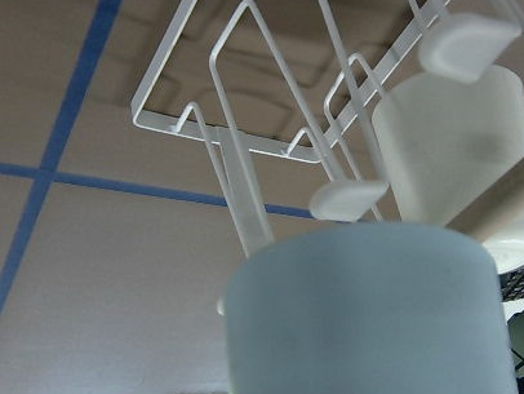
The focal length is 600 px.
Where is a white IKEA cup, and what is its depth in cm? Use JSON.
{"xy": [372, 367], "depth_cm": 11.8}
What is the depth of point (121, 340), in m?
0.576
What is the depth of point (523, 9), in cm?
37.0
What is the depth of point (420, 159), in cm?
26.6
